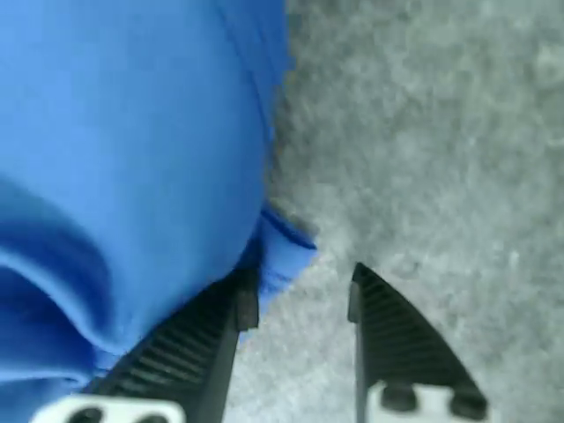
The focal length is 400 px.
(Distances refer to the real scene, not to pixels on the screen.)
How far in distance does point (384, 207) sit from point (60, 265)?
0.088 m

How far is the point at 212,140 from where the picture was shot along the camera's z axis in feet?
0.272

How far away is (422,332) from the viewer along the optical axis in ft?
0.316

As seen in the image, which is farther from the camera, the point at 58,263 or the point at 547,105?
the point at 547,105

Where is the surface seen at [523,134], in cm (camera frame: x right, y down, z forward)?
(6.9, -2.2, 11.3)

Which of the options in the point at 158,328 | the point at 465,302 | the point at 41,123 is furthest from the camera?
the point at 465,302

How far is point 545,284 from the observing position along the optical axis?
5.37 inches

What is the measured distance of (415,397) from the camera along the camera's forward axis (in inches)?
3.00

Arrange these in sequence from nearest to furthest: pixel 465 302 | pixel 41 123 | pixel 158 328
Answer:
pixel 41 123, pixel 158 328, pixel 465 302

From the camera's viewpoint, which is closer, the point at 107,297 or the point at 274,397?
the point at 107,297

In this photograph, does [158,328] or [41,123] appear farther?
[158,328]

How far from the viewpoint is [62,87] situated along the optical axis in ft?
0.243

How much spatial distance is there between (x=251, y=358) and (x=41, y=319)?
0.077 metres

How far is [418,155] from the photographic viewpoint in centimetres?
11.5

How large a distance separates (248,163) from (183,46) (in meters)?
0.028

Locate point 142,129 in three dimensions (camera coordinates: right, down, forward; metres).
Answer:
(-0.027, -0.016, 0.079)

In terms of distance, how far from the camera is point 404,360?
0.088 m

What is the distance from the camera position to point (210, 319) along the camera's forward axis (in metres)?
0.103

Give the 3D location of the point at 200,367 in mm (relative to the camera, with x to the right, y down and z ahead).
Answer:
(-18, 35, 89)

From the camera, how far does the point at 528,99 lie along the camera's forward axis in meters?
0.109

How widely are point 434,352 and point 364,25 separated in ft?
0.261
